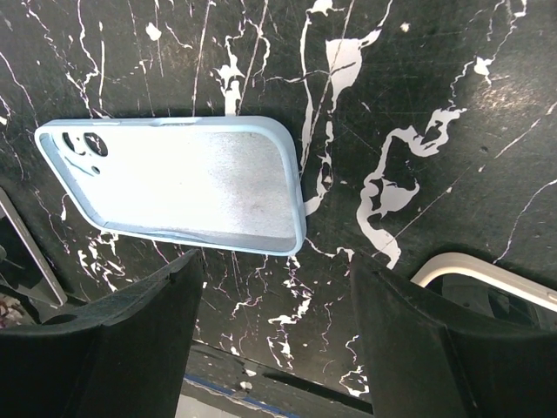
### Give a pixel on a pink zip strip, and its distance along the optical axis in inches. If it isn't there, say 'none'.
none

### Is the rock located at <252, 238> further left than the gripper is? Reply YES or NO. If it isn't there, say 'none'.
none

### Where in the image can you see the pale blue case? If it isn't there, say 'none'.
<174, 183>

